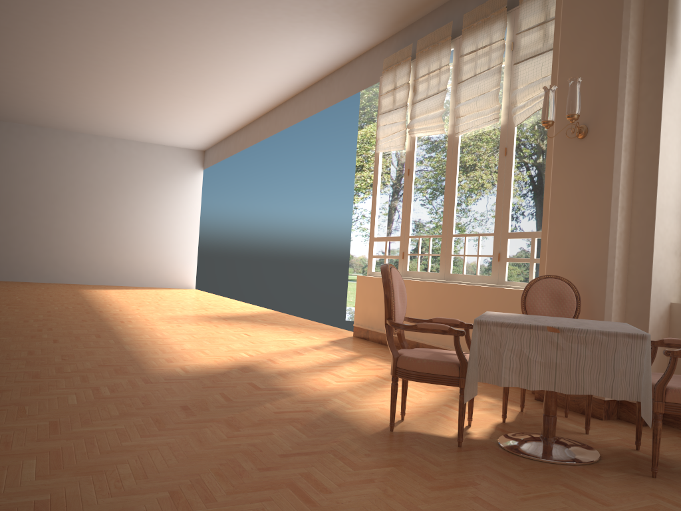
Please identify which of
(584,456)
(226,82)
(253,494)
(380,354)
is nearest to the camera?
(253,494)

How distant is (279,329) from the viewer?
8040 mm

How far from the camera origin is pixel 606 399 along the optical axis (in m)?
3.83

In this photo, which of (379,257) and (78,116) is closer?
(379,257)

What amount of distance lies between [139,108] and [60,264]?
531 cm

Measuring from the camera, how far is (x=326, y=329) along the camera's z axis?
835 cm

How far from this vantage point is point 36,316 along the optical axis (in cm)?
766

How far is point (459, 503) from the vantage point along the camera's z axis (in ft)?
7.54

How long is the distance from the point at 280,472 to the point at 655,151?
308 cm

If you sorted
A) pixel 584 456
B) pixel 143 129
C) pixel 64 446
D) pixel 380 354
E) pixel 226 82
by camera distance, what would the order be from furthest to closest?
pixel 143 129
pixel 226 82
pixel 380 354
pixel 584 456
pixel 64 446

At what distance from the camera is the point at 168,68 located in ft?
32.2

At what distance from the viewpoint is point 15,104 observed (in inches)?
508

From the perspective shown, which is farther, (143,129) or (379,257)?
(143,129)

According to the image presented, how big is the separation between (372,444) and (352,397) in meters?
1.07

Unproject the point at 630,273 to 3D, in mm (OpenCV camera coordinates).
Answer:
(1925, 74, 3910)

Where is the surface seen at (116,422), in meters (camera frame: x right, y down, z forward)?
(-1.17, 0.84, 3.09)

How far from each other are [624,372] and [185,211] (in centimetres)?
1541

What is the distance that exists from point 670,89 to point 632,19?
0.54 meters

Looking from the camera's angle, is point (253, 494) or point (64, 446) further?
point (64, 446)

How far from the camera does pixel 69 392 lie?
3686mm

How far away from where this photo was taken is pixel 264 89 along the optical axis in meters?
10.6

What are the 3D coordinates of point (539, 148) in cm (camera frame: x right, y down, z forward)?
(175, -101, 521)

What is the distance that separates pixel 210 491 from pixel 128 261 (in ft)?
49.0
